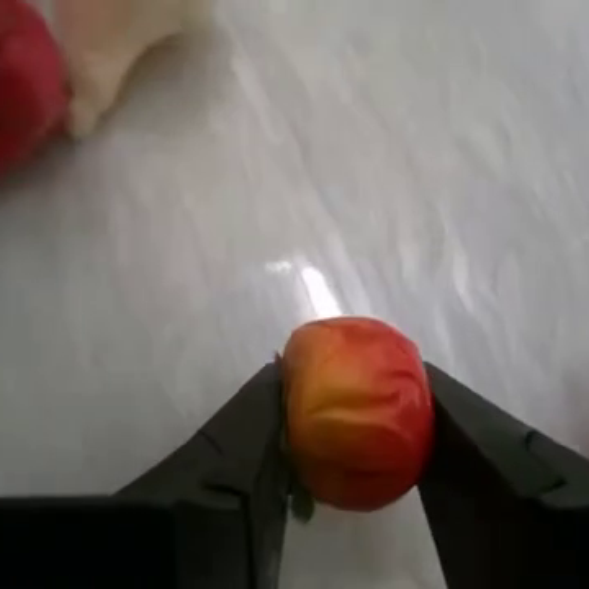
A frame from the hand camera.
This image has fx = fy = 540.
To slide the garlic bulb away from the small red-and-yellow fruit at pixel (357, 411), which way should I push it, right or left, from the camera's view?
left
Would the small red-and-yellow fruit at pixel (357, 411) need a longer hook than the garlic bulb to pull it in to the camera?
no
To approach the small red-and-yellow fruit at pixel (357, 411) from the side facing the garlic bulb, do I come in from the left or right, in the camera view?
left
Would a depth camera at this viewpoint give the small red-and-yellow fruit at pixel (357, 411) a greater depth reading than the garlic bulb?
no
